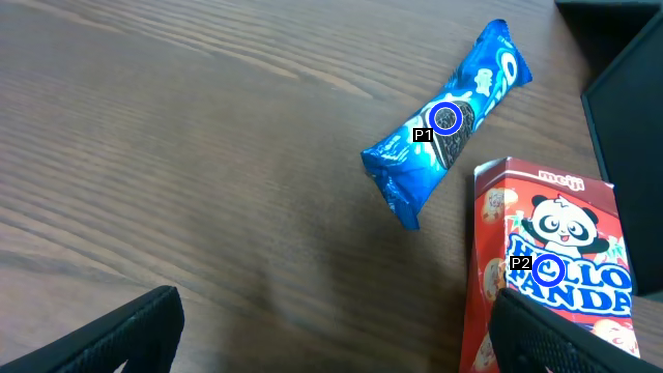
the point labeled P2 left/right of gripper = right
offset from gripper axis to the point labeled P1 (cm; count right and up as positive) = [7, 2]
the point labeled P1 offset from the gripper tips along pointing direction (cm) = 13
